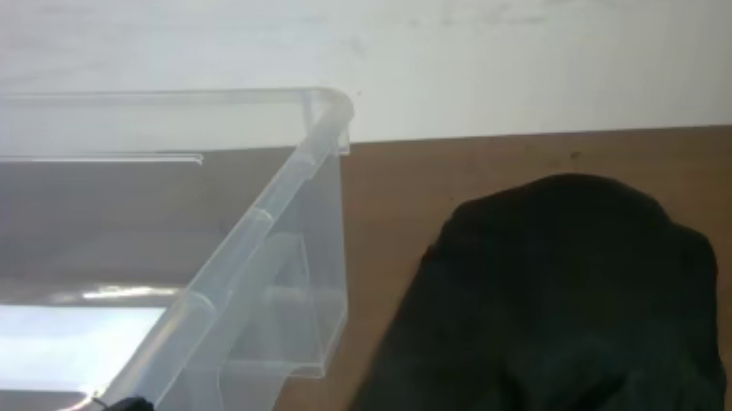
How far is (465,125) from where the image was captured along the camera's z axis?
0.625 m

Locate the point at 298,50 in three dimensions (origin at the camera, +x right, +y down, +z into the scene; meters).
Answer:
(-0.061, -0.147, 0.607)

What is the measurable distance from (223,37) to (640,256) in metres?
0.433

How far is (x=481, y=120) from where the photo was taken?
0.620m

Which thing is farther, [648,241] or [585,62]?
[585,62]

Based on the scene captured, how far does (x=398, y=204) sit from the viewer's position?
1.699ft

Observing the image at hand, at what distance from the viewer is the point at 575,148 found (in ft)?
1.892

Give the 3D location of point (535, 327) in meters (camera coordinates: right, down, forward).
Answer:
(0.087, 0.063, 0.313)

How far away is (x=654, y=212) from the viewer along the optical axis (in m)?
0.389

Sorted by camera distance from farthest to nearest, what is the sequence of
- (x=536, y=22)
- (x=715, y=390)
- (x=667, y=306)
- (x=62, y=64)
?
1. (x=62, y=64)
2. (x=536, y=22)
3. (x=667, y=306)
4. (x=715, y=390)

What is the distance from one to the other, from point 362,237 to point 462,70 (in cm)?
21.8

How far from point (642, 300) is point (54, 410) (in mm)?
321

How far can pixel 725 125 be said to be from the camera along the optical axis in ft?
1.922

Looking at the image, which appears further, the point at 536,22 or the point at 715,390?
the point at 536,22

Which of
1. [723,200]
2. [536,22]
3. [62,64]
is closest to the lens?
[723,200]

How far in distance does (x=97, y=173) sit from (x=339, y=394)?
0.210 m

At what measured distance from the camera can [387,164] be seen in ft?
1.933

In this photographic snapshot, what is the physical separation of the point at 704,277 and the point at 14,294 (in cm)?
45.3

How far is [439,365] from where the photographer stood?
0.313m

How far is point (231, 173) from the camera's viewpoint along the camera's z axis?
0.402 metres

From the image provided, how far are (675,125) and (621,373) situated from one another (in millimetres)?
431

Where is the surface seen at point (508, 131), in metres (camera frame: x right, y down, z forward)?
(0.146, -0.076, 0.622)

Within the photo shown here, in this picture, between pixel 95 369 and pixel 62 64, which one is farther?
pixel 62 64
